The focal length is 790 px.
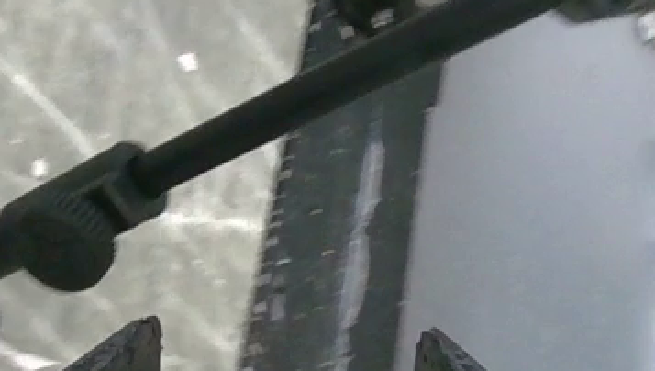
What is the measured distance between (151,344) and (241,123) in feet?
0.177

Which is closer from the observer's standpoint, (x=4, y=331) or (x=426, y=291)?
(x=4, y=331)

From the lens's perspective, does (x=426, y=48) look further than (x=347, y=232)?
No

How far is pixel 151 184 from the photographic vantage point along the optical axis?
179mm

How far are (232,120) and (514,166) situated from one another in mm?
495

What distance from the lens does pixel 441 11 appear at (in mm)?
156

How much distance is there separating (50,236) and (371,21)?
1.264 feet

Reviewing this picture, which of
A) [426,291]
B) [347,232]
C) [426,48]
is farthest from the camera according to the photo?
[426,291]

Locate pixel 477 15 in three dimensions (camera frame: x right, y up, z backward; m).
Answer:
(0.028, 0.032, -0.153)

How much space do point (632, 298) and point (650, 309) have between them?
1.60 inches

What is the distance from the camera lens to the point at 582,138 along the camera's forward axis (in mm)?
726

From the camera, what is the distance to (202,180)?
0.428 meters

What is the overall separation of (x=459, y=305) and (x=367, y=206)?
11.2 cm

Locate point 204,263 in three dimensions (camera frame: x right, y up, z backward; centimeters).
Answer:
(-6.5, -4.2, -42.0)

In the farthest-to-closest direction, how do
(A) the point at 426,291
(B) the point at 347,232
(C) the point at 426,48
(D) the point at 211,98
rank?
(A) the point at 426,291, (B) the point at 347,232, (D) the point at 211,98, (C) the point at 426,48

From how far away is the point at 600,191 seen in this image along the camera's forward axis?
735 millimetres

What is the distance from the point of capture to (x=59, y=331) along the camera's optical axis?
35.9 cm

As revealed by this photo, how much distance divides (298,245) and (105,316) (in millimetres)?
130

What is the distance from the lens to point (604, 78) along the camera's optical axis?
77.4 cm

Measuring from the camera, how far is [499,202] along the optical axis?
615mm

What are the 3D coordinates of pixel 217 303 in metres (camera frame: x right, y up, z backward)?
(-0.059, -0.064, -0.422)

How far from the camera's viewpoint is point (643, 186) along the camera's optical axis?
799mm
